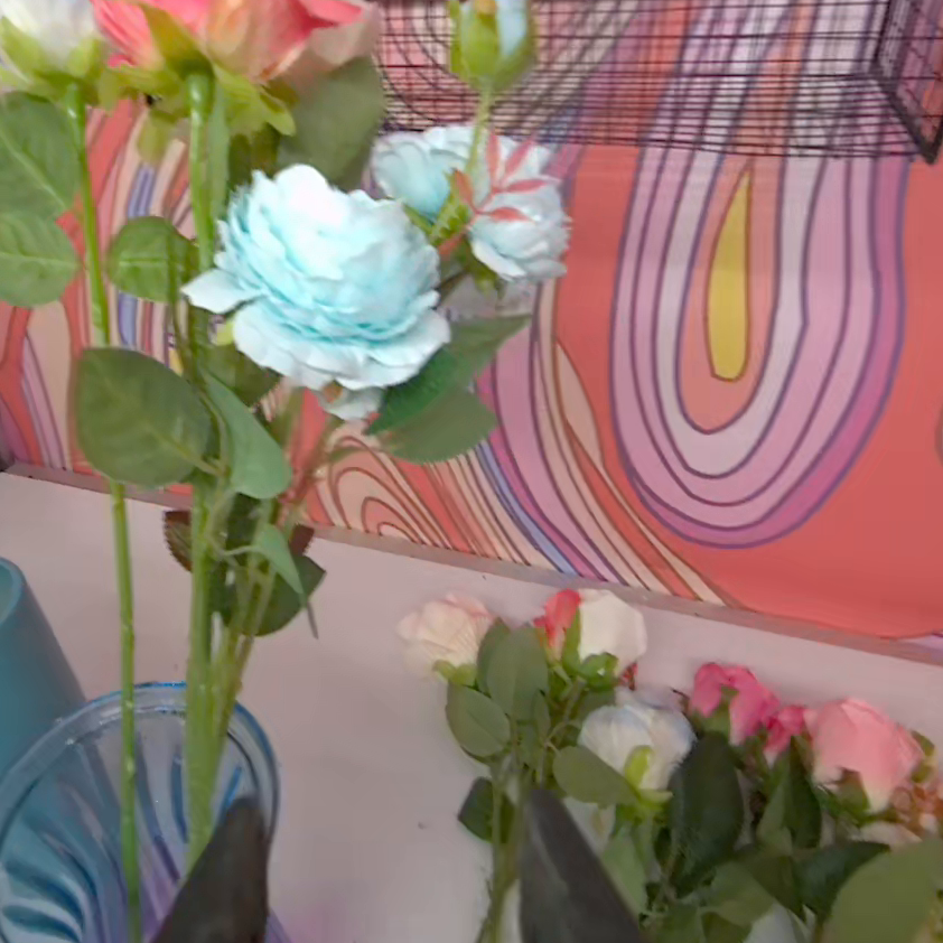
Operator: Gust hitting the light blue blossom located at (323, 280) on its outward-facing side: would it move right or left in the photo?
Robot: Right
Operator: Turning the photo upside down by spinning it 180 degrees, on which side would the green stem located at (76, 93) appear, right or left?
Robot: Right
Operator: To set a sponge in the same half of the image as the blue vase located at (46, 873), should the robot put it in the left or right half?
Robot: Left
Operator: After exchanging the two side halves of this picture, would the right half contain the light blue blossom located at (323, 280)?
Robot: Yes
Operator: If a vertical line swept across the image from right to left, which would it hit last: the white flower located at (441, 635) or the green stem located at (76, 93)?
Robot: The green stem
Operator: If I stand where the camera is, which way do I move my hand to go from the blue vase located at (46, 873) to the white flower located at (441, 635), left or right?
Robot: Right
